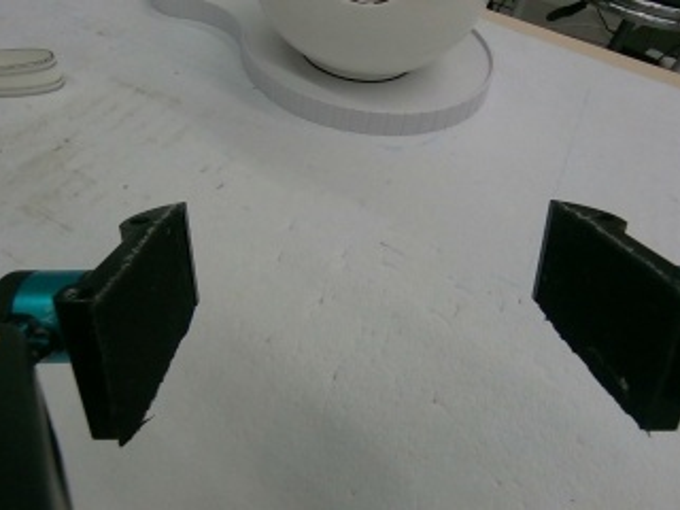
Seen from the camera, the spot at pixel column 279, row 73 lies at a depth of 270 millimeters.
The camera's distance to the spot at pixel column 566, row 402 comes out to 177 millimeters.
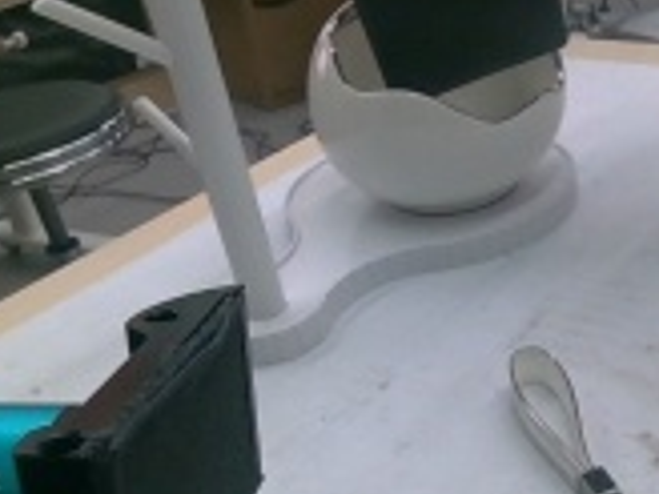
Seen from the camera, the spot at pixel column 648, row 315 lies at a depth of 368 millimeters.
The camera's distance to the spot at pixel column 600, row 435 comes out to 308 millimeters.
